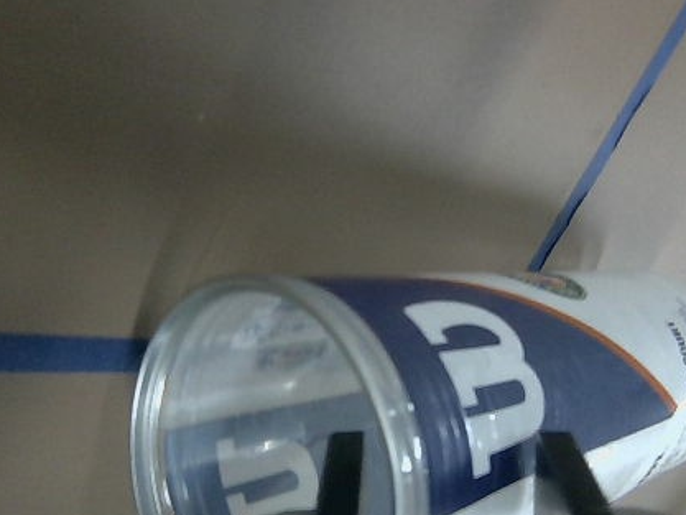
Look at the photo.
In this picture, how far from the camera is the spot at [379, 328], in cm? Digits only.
15.0

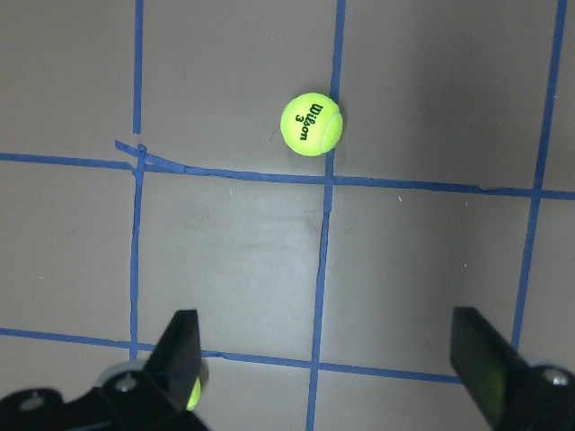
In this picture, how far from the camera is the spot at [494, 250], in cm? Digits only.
49.6

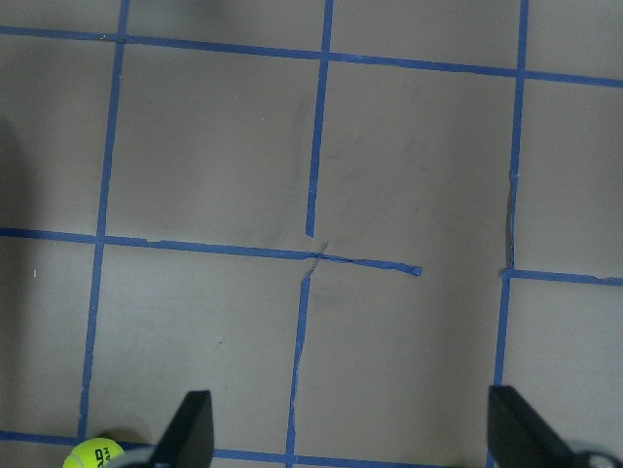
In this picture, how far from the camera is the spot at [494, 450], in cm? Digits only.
14.0

